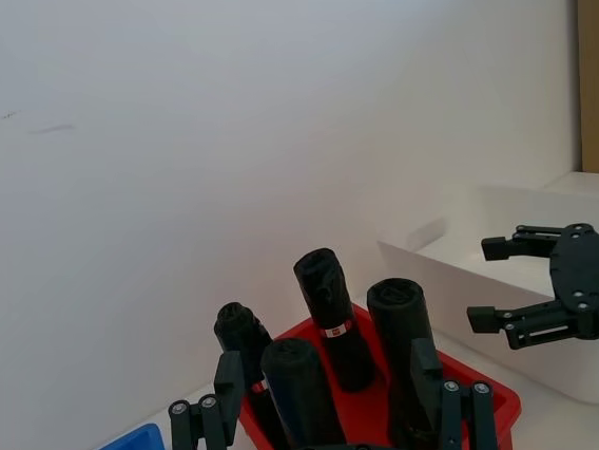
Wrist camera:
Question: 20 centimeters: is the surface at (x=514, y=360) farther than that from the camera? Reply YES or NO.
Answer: YES.

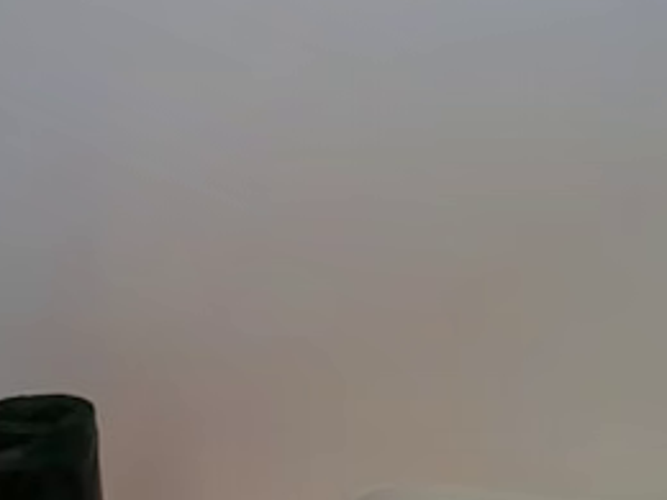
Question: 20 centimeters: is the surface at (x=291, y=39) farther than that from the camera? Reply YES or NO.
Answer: YES.

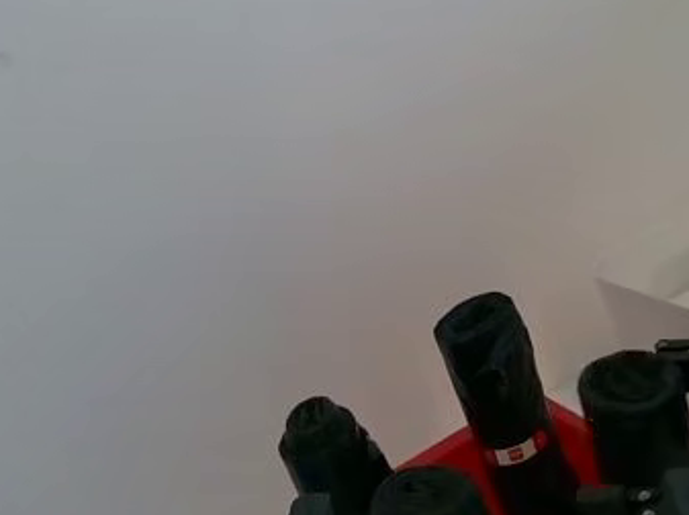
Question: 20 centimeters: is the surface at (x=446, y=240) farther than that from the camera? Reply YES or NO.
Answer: YES.

